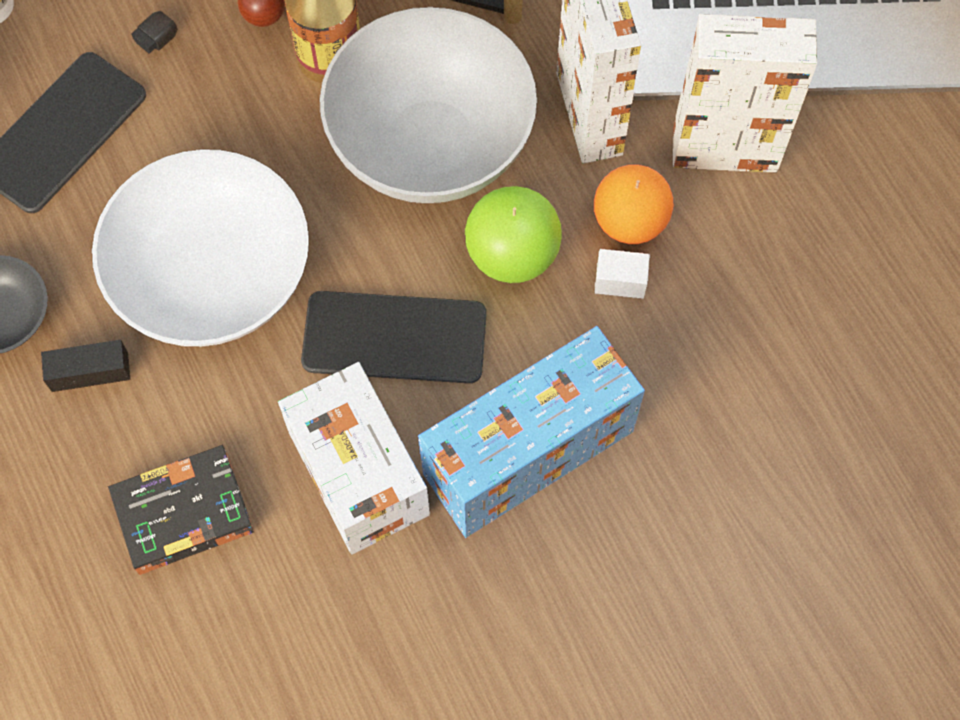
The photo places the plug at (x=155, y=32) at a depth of 1.40 m.
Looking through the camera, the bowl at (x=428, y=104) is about 1.39 m away.
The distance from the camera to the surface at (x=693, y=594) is 1.24 m.
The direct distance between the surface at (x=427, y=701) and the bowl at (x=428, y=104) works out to 0.53 m.
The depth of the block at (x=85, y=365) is 1.28 m.
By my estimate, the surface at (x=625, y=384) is 1.19 m from the camera.
